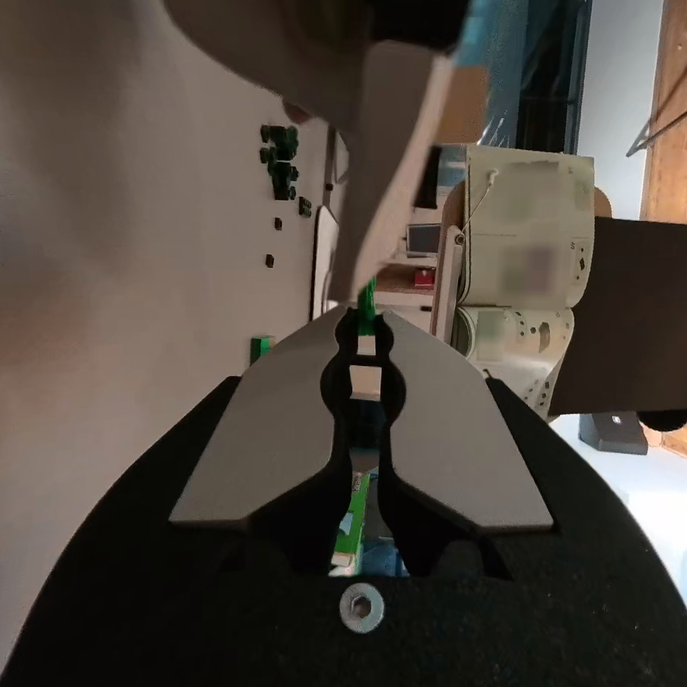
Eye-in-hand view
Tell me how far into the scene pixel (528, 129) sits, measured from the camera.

The distance between the camera and pixel (528, 129) comes out to 3.848 m.

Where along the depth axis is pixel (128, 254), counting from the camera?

The range from the camera to pixel (128, 254) is 0.142 m.

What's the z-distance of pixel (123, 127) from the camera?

The camera sees pixel (123, 127) at a depth of 0.134 m.

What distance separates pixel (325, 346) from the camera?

The photo places pixel (325, 346) at a depth of 0.106 m.

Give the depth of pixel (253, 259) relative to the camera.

Pixel (253, 259) appears at a camera distance of 0.261 m.

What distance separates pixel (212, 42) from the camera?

The depth at pixel (212, 42) is 0.082 m.

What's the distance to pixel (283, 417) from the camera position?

From the lens, pixel (283, 417) is about 0.084 m away.

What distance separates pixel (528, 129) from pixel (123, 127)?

Pixel (528, 129) and pixel (123, 127) sit about 4.719 m from each other.

